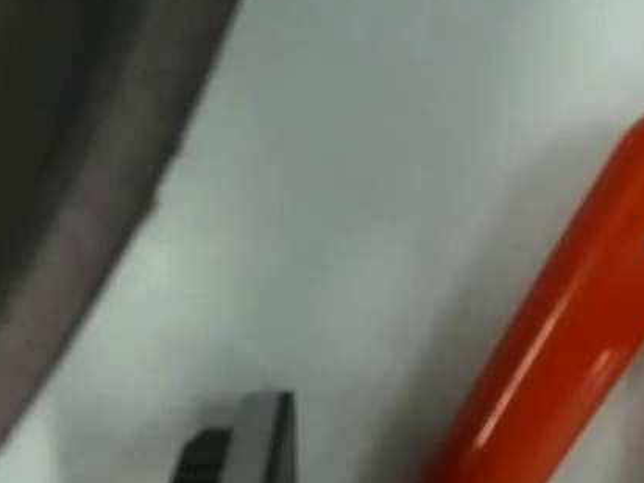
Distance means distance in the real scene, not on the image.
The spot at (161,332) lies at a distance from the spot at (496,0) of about 6.2 cm.
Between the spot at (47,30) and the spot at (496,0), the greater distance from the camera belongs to the spot at (496,0).
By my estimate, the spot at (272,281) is 15.3 cm from the camera.
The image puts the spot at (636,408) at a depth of 16.0 cm.
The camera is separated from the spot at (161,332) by 15.3 cm.
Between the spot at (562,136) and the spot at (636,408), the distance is 4.1 cm.
